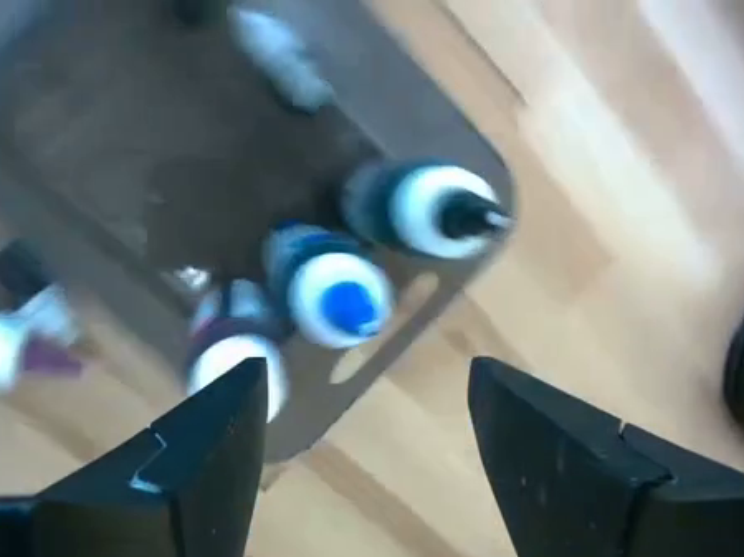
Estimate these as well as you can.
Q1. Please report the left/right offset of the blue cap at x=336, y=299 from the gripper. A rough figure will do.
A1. Laterally, the blue cap at x=336, y=299 lies away from the gripper tips by 1 cm to the left.

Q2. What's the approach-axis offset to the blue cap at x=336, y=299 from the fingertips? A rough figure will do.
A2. The forward distance from the fingertips along the tool axis to the blue cap at x=336, y=299 is 7 cm.

